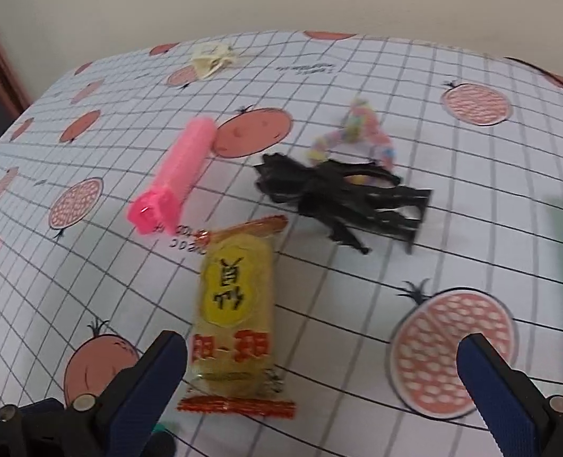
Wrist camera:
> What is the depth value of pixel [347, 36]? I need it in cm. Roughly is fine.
35 centimetres
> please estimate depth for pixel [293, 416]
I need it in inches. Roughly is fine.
5 inches
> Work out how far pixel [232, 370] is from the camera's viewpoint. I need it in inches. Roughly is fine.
5 inches
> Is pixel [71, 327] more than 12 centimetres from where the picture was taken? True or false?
true
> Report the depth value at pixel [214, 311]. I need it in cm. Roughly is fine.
14 centimetres
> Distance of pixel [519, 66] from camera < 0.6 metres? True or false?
true
